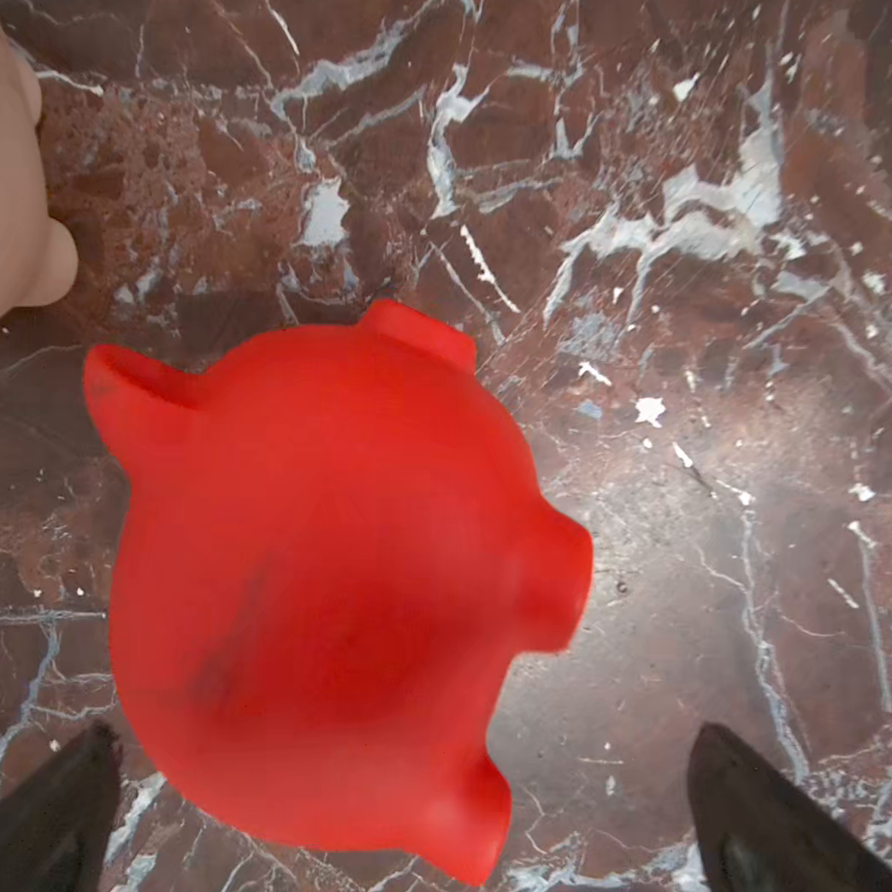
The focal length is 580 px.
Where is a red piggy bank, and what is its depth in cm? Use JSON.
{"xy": [348, 554], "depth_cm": 10.5}
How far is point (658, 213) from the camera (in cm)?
18.7
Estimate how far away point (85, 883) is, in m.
0.09
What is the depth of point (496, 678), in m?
0.11
